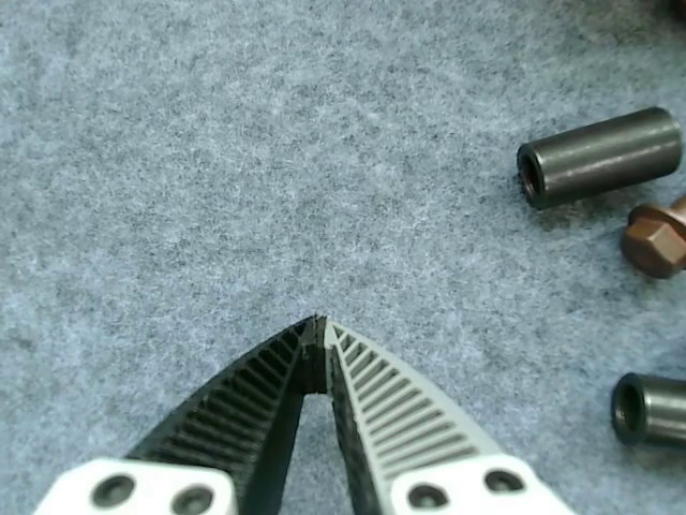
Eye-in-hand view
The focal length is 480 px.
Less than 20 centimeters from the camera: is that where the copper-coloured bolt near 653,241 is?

yes

